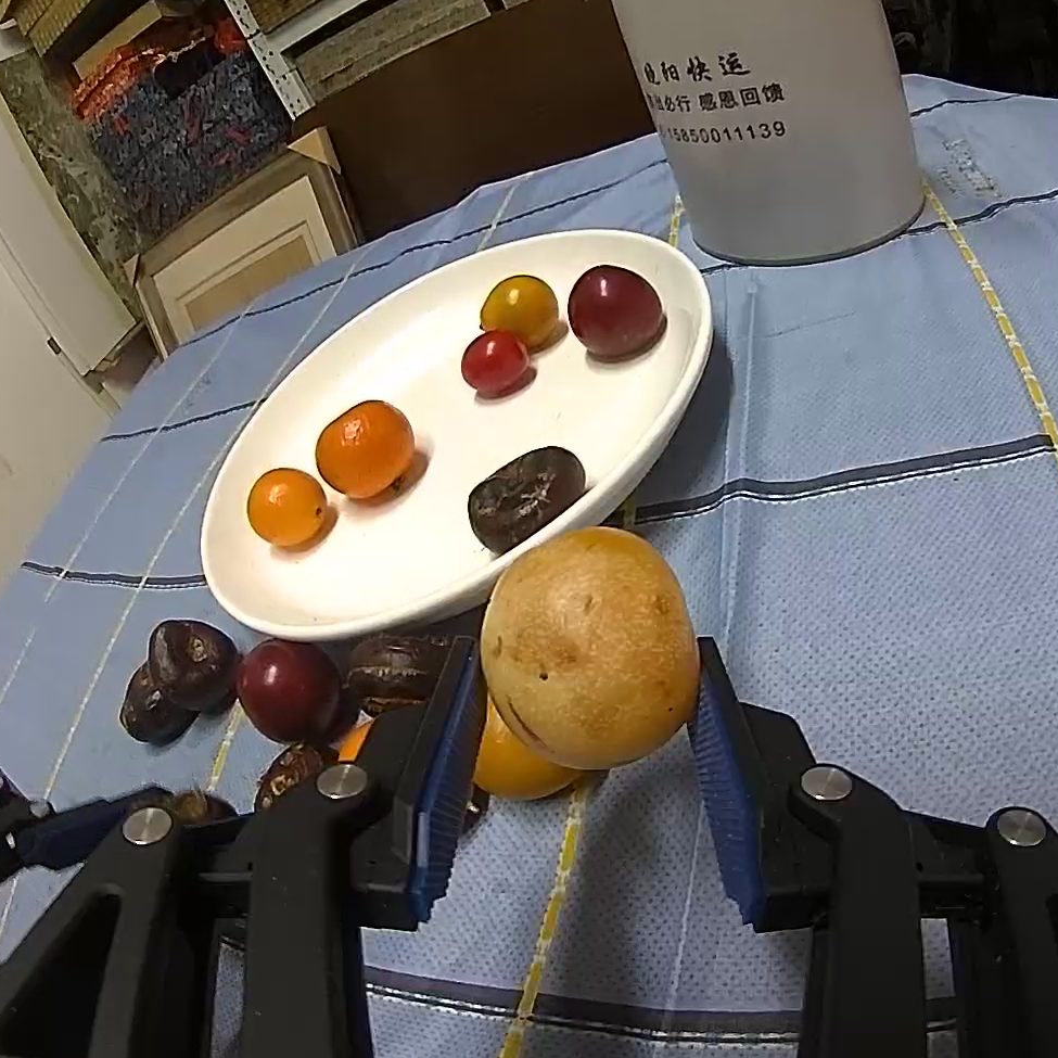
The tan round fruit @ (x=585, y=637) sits 10.2 cm from the camera.
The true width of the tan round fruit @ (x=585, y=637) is 3.5 cm.
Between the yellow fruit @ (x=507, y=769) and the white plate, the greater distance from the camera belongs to the white plate.
